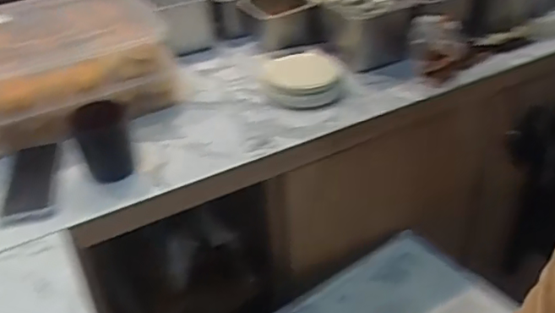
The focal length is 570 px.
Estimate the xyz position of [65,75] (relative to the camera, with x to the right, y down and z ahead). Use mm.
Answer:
(-307, -117, 829)

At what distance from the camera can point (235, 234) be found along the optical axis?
111.5 cm

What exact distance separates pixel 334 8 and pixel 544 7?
0.390m

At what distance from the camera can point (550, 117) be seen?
42.24 inches

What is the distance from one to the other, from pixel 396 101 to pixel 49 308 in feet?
1.917

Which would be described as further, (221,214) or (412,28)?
(221,214)

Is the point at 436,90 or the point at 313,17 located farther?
the point at 313,17

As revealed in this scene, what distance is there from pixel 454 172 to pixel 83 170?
639 millimetres

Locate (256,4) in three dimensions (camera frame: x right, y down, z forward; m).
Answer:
(-0.039, -0.277, 1.049)

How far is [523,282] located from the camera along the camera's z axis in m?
1.190

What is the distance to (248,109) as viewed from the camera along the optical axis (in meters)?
0.930

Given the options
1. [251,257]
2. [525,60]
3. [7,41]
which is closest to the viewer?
[7,41]

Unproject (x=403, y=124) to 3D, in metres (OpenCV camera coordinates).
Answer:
(0.203, -0.051, 0.931)

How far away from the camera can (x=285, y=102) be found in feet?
2.981

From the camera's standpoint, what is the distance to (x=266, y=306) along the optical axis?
112.7cm

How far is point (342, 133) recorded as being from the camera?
34.59 inches

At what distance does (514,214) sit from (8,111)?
934 mm

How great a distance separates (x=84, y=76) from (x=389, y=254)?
614mm

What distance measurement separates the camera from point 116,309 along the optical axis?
37.95 inches

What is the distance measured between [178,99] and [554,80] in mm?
670

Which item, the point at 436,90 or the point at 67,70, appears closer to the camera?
the point at 67,70

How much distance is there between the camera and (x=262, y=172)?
0.848 metres

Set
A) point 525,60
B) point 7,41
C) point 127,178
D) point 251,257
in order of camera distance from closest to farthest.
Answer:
point 127,178, point 7,41, point 525,60, point 251,257
